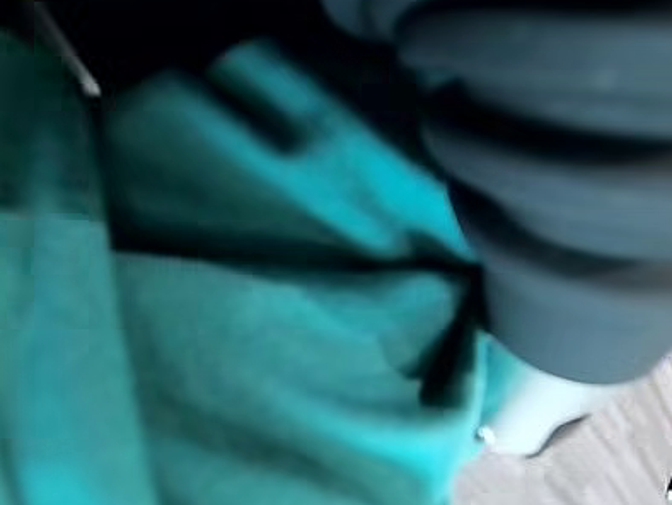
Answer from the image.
> Verify: the point at x=560, y=357 has smaller depth from the camera than the point at x=553, y=127. Reply YES or NO.
NO
> Looking at this photo, what's the depth of the point at x=602, y=159?
2.6 inches
> Distance of the point at x=587, y=110 from the lens?
2.6 inches
> Say the depth of the point at x=531, y=149.
2.8 inches
